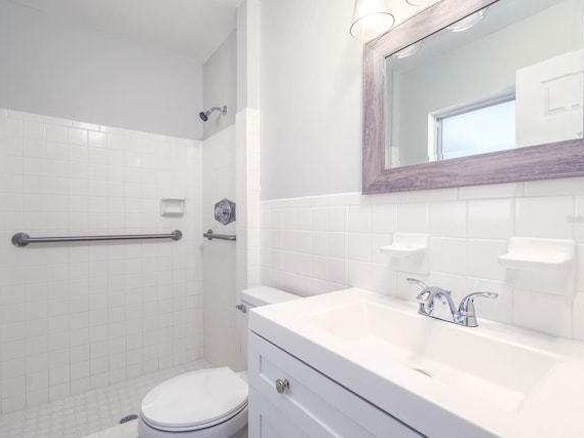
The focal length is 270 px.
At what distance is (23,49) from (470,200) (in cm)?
236

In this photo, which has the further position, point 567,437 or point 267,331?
point 267,331

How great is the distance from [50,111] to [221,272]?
144 centimetres

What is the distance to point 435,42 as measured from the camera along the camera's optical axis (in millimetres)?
884

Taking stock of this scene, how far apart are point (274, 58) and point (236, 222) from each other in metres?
0.93

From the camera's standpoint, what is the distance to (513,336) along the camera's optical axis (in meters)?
0.66

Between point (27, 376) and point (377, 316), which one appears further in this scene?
point (27, 376)

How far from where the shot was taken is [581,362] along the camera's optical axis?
0.55 m

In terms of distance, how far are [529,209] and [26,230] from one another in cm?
226

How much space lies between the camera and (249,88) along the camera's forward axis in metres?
1.55

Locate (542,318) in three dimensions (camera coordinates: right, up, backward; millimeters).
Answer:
(580, -232, -672)

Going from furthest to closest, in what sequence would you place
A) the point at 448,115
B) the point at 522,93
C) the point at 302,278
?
the point at 302,278
the point at 448,115
the point at 522,93

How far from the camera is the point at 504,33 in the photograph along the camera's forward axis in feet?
2.48

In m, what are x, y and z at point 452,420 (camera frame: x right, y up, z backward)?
(0.21, -0.27, -0.38)

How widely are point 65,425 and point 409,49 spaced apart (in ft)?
7.81

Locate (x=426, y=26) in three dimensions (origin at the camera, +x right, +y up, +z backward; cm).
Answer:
(41, 59, -87)

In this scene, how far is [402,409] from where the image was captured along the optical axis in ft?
1.45

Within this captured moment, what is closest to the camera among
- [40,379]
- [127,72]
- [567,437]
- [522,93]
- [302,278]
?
[567,437]

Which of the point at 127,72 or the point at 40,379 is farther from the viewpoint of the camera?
the point at 127,72

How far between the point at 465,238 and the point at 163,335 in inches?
79.4

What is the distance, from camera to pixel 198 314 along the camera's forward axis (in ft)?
6.99

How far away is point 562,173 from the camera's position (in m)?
0.63

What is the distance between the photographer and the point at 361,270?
1045mm
